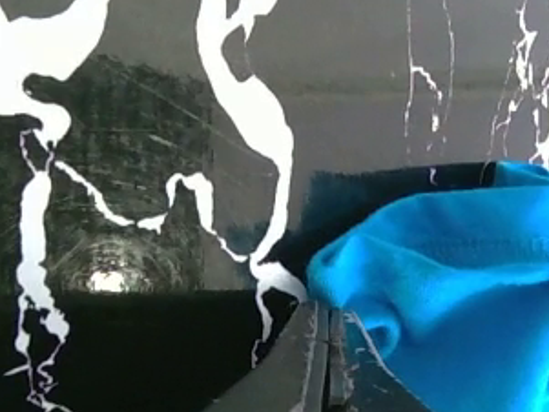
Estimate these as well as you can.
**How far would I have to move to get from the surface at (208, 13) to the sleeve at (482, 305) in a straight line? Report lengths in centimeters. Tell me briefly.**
About 8.5 centimetres apart.

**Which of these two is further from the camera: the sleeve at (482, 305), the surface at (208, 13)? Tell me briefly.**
The sleeve at (482, 305), it's more distant.

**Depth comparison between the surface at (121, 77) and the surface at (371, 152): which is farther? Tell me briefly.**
The farther one is the surface at (371, 152).

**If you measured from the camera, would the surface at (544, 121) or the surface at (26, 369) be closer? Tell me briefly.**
The closer one is the surface at (26, 369).

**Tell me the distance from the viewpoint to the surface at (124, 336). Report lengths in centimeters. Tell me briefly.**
Looks like 12.1 centimetres.

